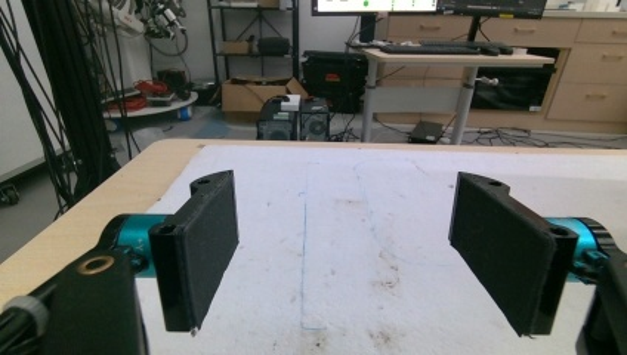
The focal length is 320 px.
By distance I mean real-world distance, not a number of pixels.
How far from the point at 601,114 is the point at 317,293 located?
3.25 meters

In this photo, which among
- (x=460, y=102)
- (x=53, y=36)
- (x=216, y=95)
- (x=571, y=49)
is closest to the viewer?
(x=53, y=36)

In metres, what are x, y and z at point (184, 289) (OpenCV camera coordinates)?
(-0.028, 0.024, 0.069)

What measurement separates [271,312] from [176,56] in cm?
327.2

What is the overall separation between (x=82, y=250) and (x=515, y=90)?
9.662 ft

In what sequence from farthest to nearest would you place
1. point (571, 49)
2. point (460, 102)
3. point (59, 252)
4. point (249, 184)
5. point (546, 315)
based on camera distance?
point (571, 49) → point (460, 102) → point (249, 184) → point (59, 252) → point (546, 315)

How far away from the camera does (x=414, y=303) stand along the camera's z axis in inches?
7.47

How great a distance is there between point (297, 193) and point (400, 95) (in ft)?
5.50

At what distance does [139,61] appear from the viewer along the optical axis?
2.64m

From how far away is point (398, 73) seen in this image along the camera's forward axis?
7.705ft

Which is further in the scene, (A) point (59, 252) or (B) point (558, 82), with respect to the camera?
(B) point (558, 82)

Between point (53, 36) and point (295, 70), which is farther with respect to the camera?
point (295, 70)

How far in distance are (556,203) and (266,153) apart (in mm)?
302

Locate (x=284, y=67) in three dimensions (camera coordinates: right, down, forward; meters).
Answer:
(-0.273, -1.036, 3.013)

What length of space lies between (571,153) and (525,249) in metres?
0.44

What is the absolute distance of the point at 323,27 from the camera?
2.87 m

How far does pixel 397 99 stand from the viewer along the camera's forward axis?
183.9cm

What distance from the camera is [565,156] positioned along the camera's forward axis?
0.40 m

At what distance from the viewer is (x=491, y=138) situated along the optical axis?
2387mm

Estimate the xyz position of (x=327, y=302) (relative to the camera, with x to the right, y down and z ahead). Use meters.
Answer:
(0.008, 0.074, 0.189)

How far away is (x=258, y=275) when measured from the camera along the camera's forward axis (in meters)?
0.21

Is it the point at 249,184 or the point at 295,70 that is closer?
the point at 249,184

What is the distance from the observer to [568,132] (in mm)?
2551
